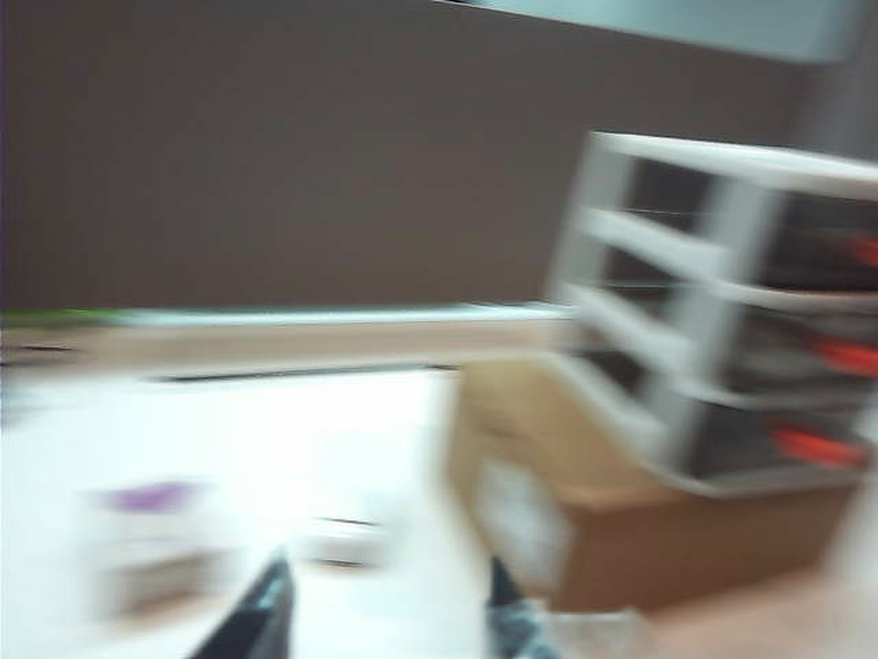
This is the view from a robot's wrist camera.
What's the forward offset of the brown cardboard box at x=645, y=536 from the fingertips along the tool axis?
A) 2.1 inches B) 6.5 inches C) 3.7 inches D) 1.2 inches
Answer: B) 6.5 inches
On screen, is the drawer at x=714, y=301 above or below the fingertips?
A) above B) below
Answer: A) above
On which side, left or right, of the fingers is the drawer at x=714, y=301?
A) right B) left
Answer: A) right
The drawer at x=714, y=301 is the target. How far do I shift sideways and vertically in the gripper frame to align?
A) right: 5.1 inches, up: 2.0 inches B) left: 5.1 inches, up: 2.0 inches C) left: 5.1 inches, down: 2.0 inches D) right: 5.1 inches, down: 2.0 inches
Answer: D) right: 5.1 inches, down: 2.0 inches
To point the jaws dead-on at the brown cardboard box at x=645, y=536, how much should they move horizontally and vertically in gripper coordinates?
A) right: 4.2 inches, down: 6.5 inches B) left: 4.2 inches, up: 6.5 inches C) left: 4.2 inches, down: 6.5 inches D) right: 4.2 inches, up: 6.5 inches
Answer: A) right: 4.2 inches, down: 6.5 inches
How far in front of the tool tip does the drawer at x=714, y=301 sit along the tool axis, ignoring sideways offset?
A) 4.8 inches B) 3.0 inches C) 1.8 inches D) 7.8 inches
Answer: D) 7.8 inches
